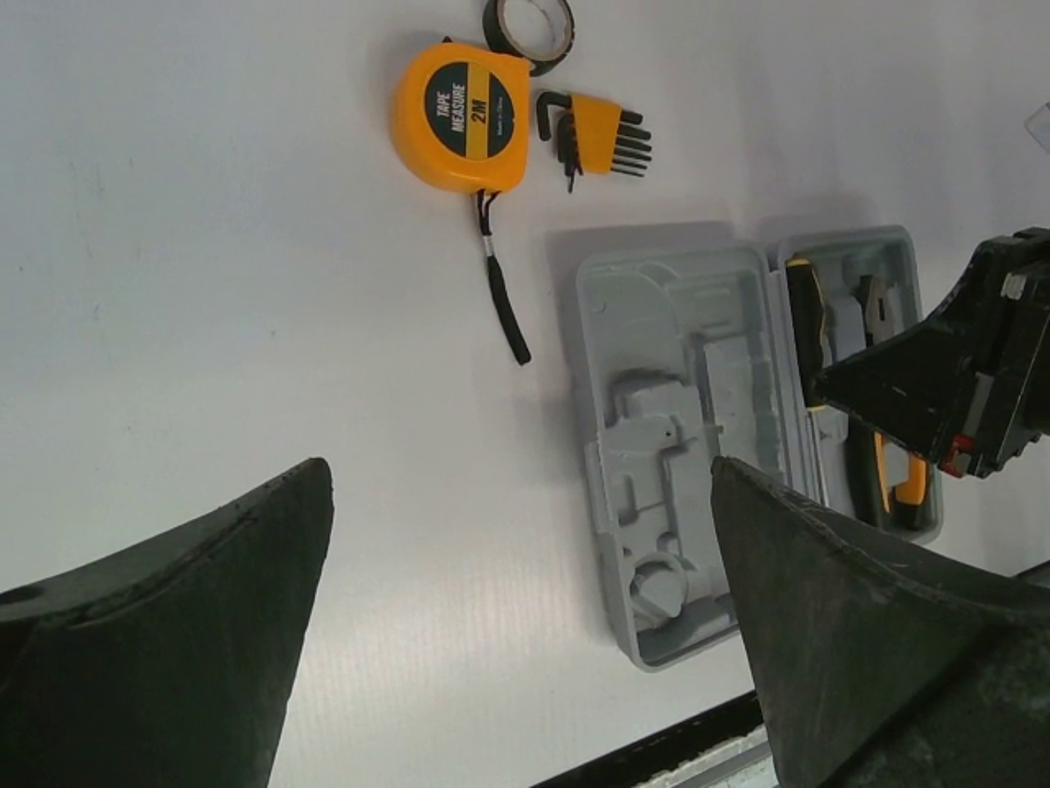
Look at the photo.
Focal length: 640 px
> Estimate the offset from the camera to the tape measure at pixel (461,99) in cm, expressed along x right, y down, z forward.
[-2.9, -12.4, 26.7]
